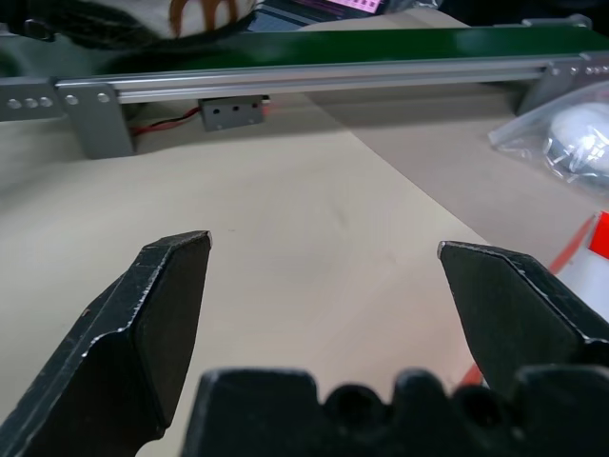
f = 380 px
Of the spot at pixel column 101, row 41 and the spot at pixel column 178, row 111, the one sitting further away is the spot at pixel column 178, row 111.
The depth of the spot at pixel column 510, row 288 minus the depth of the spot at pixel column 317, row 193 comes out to -24.6 cm.
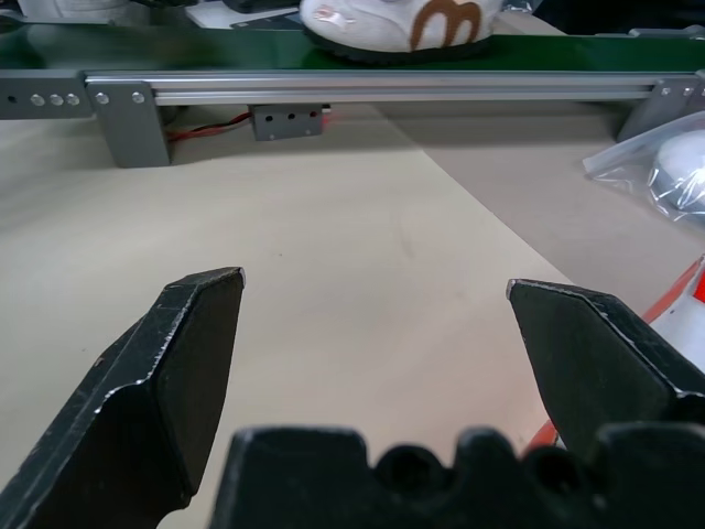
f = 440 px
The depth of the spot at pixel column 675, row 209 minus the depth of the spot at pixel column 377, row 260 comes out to 4.8 cm.
